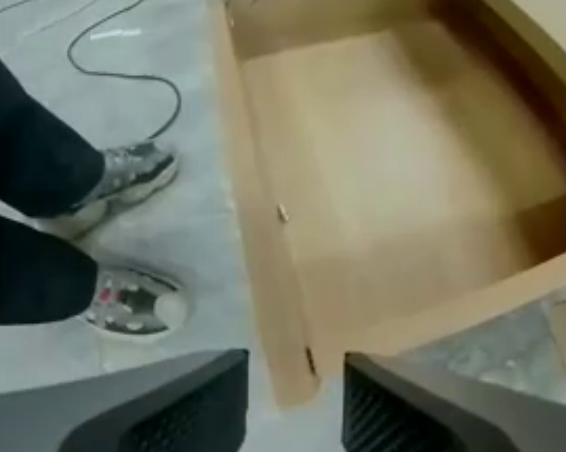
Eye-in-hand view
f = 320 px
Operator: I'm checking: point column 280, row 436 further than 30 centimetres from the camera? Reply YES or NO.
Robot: YES
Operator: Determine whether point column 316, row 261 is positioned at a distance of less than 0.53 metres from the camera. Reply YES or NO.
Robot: YES
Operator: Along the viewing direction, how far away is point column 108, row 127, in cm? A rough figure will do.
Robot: Roughly 65 centimetres
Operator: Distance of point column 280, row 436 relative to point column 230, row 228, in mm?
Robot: Roughly 349 millimetres
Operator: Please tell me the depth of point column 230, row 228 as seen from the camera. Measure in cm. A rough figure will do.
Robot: Roughly 57 centimetres
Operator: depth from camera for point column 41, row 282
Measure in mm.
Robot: Roughly 354 millimetres
